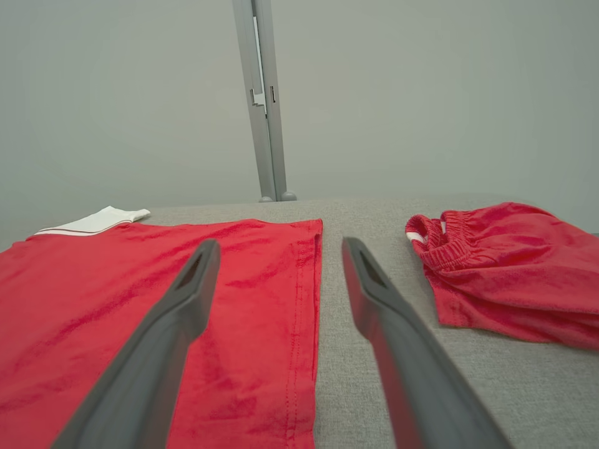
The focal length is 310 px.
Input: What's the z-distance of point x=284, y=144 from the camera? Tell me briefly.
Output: 72.6 cm, roughly.
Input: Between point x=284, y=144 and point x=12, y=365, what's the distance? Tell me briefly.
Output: Estimated: 62.3 cm.
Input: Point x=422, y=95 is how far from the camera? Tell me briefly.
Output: Approximately 66.7 cm.
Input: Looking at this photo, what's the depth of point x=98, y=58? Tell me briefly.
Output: Approximately 61.9 cm.
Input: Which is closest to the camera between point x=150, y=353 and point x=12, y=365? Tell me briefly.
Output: Going with point x=150, y=353.
